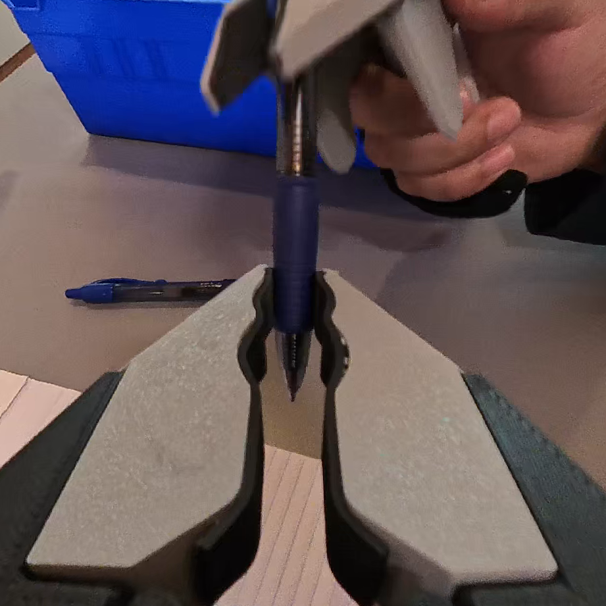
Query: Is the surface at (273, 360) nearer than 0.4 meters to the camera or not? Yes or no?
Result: yes
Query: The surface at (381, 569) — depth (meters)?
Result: approx. 0.068 meters
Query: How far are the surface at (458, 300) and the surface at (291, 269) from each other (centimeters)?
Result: approx. 16.1 centimeters
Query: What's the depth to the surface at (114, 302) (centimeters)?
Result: approx. 28.7 centimeters
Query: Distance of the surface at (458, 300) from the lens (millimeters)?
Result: approx. 269 millimeters
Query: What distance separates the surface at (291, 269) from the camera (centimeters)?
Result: approx. 13.0 centimeters
